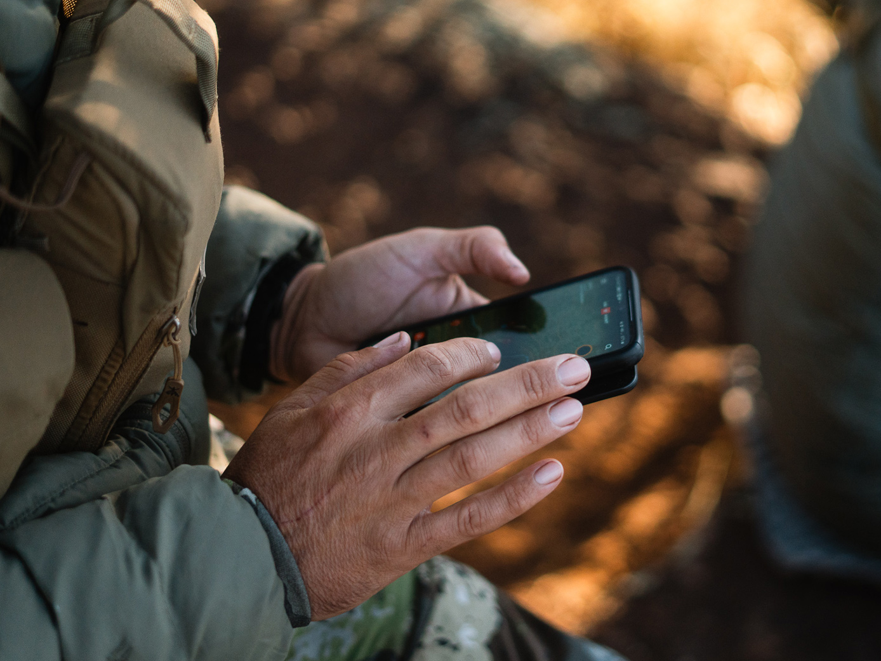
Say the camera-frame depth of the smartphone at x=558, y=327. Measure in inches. roughly 24.6 in
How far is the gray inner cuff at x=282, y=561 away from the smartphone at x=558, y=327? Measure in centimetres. roughly 20.3 cm
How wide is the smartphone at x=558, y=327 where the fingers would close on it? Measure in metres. roughly 0.062 m
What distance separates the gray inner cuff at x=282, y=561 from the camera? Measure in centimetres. roughly 50.3 cm
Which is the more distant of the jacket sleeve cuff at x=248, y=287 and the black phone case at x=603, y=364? the jacket sleeve cuff
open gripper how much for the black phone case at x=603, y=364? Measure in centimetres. roughly 6.2 cm
